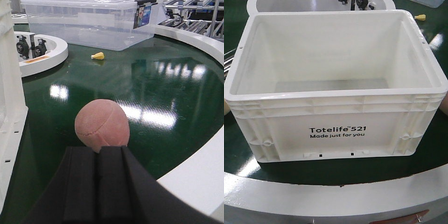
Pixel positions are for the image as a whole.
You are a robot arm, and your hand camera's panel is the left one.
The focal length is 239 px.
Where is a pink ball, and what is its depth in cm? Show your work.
Position in the image: (101, 125)
Endpoints: (75, 131), (127, 118)
Size in pixels = sqrt((127 - 75)^2 + (131 - 118)^2) = 54 px
Physical size ≈ 7.7 cm
Depth = focal length * physical size / size in pixels = 239 * 7.7 / 54 = 34.1 cm
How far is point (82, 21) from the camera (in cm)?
93.6
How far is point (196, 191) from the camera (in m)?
0.24
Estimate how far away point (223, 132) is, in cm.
32.7
